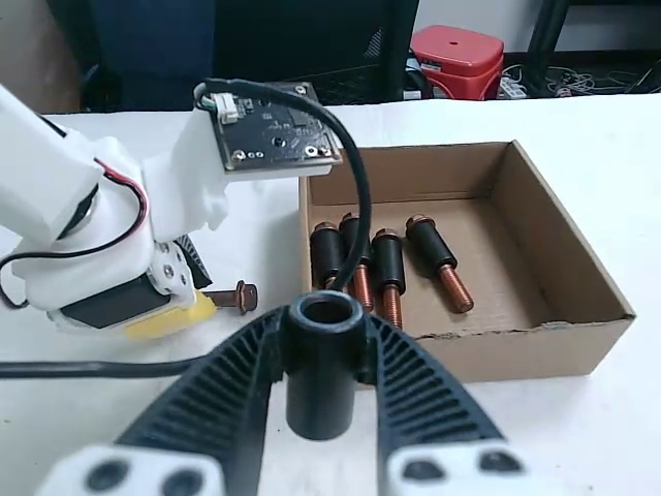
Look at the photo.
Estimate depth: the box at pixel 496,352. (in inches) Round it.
9 inches
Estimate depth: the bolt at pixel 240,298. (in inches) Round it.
10 inches
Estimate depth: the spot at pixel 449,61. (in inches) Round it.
50 inches
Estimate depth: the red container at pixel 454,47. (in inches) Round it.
53 inches
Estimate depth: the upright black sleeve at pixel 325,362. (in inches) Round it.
5 inches
